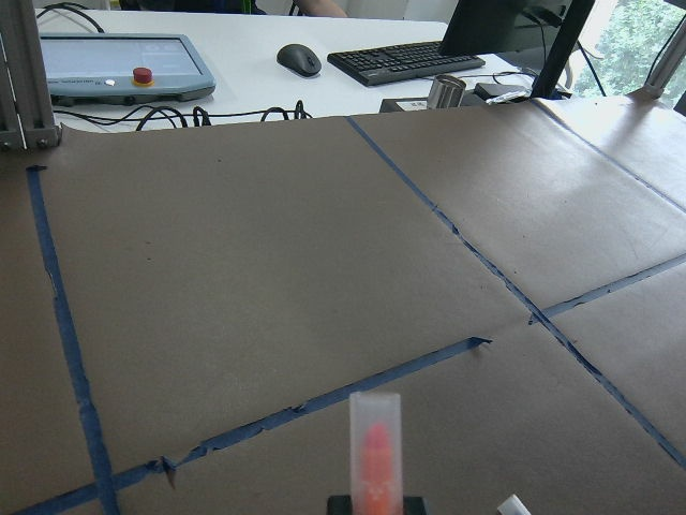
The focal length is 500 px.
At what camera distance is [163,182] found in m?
0.52

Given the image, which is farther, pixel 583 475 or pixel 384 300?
pixel 384 300

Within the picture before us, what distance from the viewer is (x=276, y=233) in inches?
19.67

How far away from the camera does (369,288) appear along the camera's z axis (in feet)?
1.54

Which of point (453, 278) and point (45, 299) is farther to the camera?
point (453, 278)

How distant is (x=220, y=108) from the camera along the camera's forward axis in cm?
86.3

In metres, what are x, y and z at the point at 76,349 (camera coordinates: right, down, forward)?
(-0.193, 0.064, 0.360)

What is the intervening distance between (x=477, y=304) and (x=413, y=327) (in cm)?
8.1

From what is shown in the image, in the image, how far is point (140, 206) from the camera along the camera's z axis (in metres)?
0.49

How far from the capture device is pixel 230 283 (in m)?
0.44

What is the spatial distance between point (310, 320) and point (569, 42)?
86.9cm

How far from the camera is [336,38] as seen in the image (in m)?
1.24

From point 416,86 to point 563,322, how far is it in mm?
780

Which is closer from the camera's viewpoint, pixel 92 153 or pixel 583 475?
pixel 583 475

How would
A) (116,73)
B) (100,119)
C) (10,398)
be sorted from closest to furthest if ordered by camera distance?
(10,398) < (100,119) < (116,73)

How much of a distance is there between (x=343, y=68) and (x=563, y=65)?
454 millimetres

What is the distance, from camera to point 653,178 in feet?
2.57

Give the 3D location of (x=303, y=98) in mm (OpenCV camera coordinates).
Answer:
(-76, -312, 959)

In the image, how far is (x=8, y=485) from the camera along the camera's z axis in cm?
28.6

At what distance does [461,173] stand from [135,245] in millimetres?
423

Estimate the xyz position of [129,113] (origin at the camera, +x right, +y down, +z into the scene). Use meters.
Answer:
(-0.341, -0.234, 0.792)

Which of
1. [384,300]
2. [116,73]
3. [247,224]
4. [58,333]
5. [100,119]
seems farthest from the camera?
[116,73]

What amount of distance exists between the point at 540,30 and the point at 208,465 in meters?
1.06
